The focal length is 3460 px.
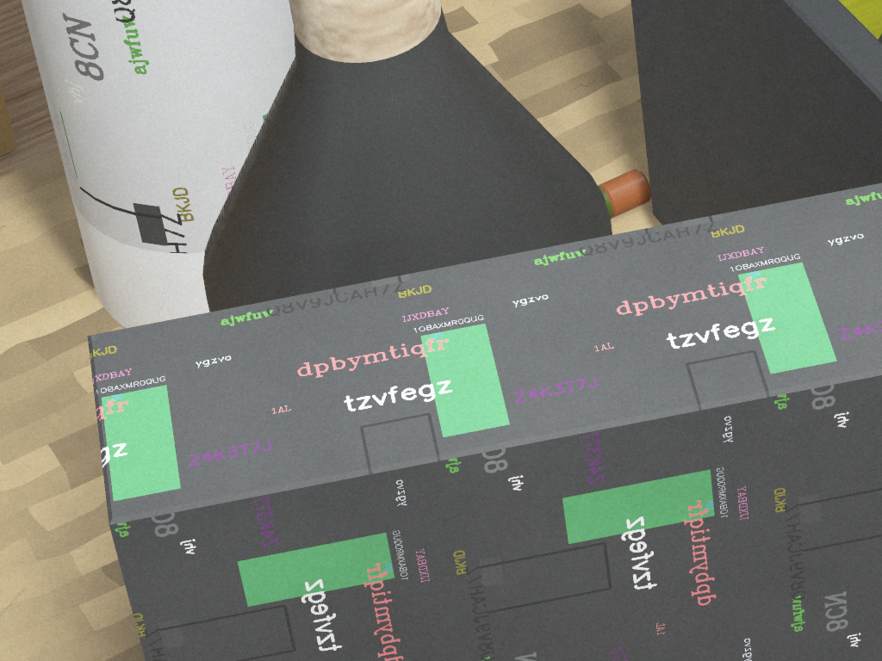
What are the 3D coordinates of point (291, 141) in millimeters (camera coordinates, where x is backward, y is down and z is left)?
(-703, -38, 30)

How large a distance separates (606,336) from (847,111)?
0.923 ft

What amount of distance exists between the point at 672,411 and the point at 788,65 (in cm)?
32.2

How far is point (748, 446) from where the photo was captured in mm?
624

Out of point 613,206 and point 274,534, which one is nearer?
point 274,534

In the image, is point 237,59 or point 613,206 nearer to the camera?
point 237,59

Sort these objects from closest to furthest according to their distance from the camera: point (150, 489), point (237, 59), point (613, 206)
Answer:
point (150, 489)
point (237, 59)
point (613, 206)

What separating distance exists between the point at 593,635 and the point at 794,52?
11.86 inches

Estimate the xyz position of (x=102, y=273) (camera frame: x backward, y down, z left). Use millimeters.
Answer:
(-1070, -18, 104)

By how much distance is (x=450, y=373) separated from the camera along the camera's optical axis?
0.629 meters

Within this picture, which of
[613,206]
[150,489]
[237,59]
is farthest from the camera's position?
[613,206]

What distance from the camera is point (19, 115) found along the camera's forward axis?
255.6cm

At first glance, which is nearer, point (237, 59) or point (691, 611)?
point (691, 611)

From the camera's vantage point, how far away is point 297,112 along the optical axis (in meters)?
0.701

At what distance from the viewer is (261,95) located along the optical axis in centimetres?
100.9

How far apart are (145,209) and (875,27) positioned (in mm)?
229

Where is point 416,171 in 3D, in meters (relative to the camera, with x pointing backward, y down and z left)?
(-0.696, -0.032, 0.005)

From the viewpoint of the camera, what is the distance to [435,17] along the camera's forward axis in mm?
691

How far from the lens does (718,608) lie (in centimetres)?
65.2

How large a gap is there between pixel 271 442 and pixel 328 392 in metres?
0.015

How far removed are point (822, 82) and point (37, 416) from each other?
0.931ft

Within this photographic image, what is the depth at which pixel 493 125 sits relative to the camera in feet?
2.317

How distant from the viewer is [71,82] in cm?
100.9
